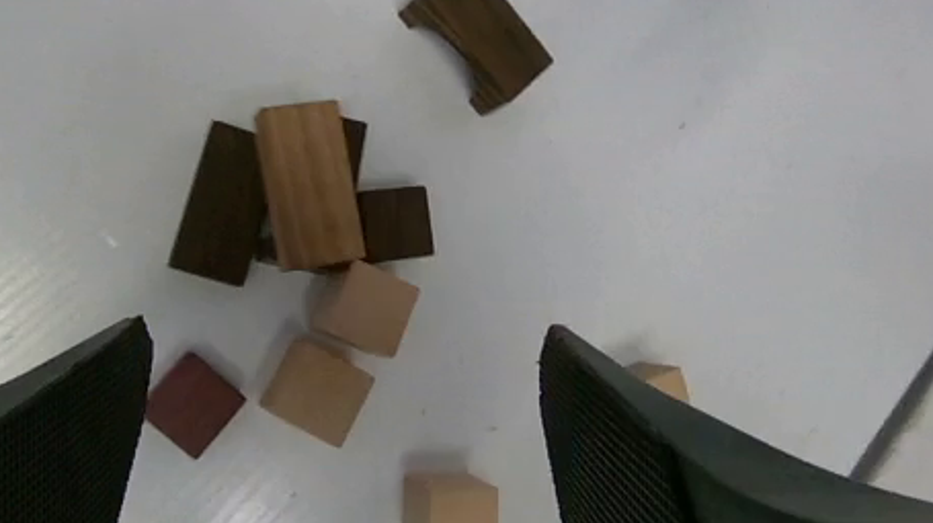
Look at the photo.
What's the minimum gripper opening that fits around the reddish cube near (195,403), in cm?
Probably around 2.9 cm.
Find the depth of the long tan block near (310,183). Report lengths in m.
Somewhere near 0.290 m.
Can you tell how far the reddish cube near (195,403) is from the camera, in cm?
About 30.0 cm from the camera.
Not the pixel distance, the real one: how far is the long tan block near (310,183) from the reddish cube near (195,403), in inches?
I get 3.7 in.
